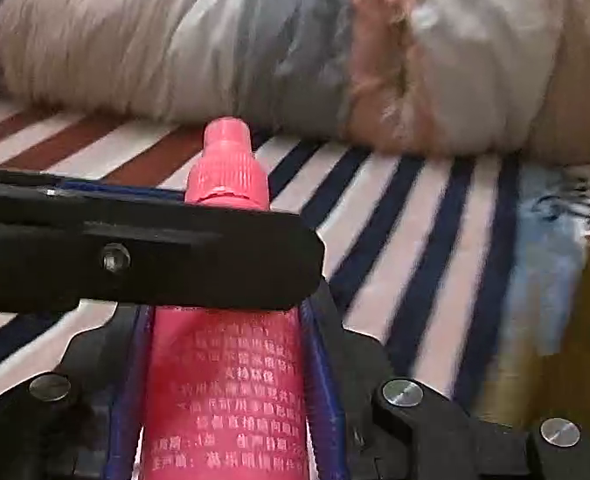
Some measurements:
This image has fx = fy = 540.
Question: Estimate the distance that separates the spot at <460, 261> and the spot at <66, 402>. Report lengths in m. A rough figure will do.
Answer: 0.47 metres.

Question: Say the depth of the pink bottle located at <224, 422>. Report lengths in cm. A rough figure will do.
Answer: 9 centimetres.

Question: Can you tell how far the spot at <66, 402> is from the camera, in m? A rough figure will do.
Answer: 0.08 metres.

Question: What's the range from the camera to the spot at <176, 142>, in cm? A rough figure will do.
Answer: 71 centimetres.

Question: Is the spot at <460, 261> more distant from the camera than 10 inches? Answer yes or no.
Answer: Yes.

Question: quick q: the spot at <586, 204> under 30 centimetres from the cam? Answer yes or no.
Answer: No.

